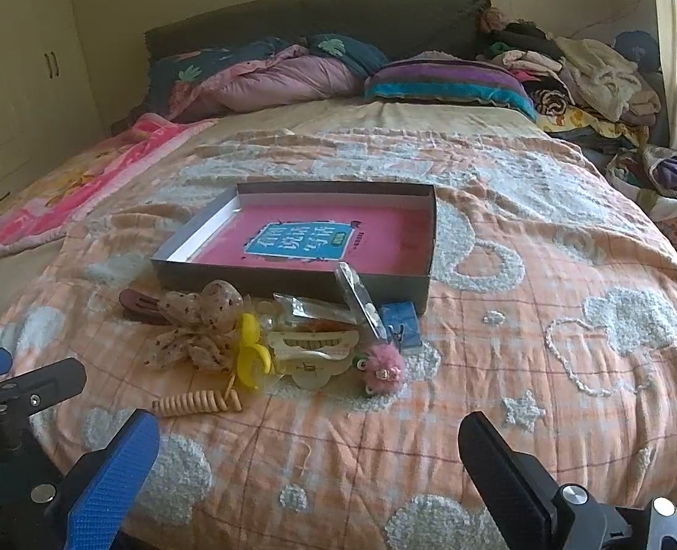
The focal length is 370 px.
Input: Estimate how far from the lens point (385, 426) is. Report lengths in m.
Output: 0.25
Input: Any idea how far point (342, 0) is from point (579, 115)? Report lengths in m.
Output: 1.42
Input: Determine whether point (532, 339) is positioned farther from the camera than point (188, 74). (yes/no)
Output: No
Input: Which is the more faraway one, point (579, 115) or point (356, 21)?
Output: point (356, 21)
Input: Tell me the distance from the viewpoint to point (316, 8). Report lengths in m.
Output: 1.78
Input: What depth would a depth sensor at the camera report for point (342, 0)? Report lengths in m.
Output: 1.74
Input: Say how far point (385, 426) is from point (188, 74). Report lengths in m.
Output: 1.53
